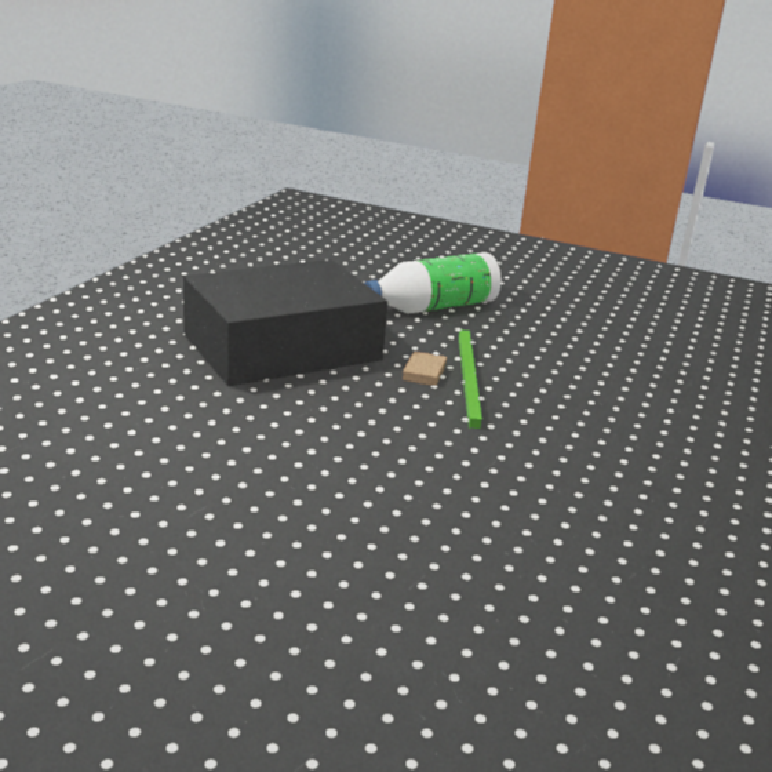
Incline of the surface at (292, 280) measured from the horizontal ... 0 deg
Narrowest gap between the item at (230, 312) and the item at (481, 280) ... 4 cm
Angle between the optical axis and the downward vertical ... 63 deg
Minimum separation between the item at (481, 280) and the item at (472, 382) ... 7 cm
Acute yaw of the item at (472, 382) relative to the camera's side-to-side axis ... 89 deg
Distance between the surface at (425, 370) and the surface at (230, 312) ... 22 cm
